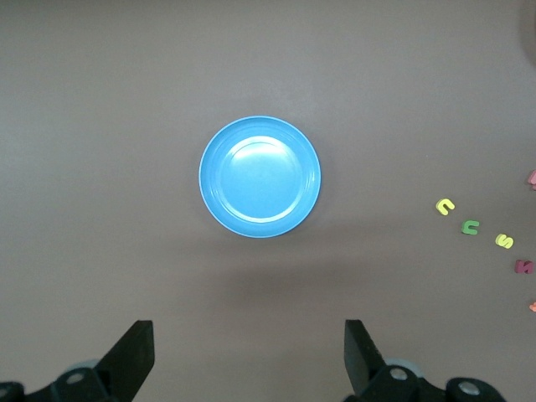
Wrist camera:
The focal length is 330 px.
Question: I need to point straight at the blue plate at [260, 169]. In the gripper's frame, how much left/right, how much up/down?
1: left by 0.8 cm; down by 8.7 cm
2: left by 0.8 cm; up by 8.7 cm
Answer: 2: left by 0.8 cm; up by 8.7 cm

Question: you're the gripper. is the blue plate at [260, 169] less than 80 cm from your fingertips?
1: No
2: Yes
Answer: 2: Yes

